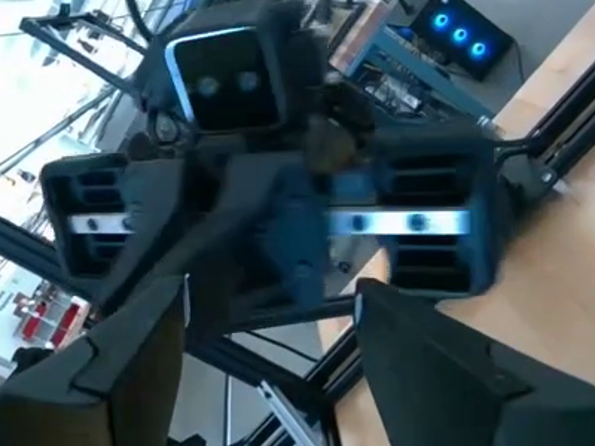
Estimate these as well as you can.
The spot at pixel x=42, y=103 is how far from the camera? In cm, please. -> Approximately 433.6 centimetres.
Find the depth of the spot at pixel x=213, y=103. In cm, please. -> I'd estimate 20.3 centimetres.
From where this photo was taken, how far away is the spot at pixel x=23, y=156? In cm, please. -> 418.1 centimetres from the camera.
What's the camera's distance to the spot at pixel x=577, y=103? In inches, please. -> 23.1 inches from the camera.
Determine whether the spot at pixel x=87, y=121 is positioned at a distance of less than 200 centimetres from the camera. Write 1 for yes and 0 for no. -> 0
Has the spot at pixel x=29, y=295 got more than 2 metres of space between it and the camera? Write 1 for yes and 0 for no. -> 1
